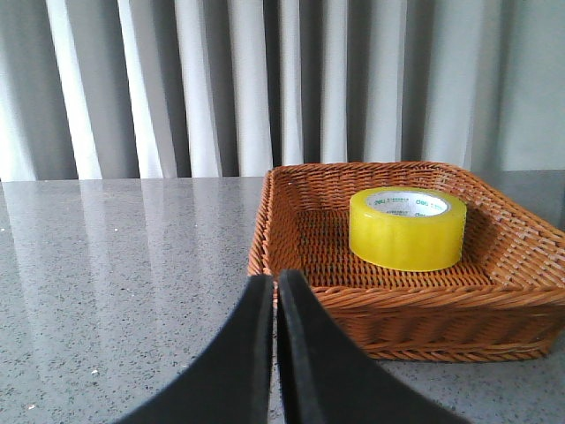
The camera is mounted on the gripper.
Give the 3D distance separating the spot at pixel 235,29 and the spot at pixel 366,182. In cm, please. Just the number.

35.7

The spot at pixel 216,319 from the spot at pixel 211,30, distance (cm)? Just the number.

53.4

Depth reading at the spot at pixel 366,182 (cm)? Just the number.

56.5

